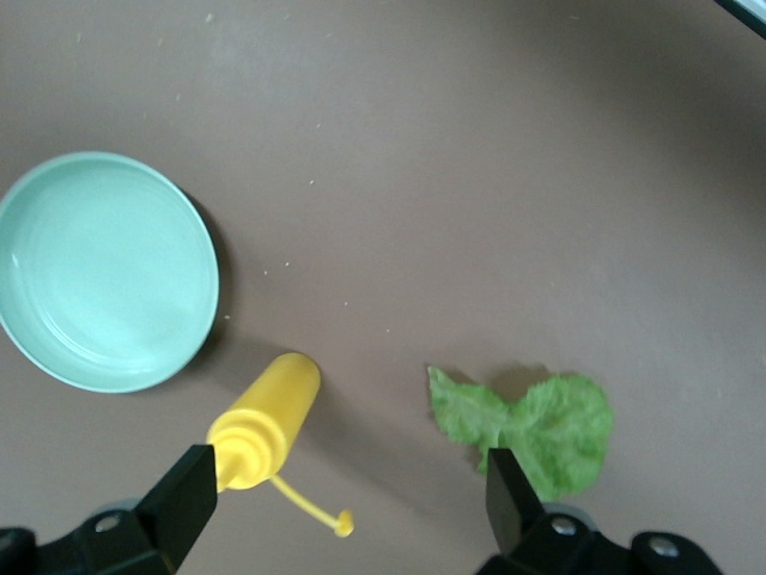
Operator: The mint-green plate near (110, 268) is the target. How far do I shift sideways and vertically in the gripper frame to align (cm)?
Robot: The sideways and vertical offset from the gripper's axis to the mint-green plate near (110, 268) is 22.5 cm to the left and 5.0 cm up.
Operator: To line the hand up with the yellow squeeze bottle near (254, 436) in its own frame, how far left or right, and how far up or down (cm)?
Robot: You'd move 6.3 cm to the left and 3.5 cm down.
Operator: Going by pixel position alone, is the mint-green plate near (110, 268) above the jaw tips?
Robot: Yes.
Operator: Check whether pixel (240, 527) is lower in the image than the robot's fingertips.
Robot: Yes.
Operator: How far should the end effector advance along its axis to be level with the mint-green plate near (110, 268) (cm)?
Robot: Roughly 24.4 cm.
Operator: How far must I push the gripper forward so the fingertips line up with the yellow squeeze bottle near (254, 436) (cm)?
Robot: About 9.5 cm, forward only.
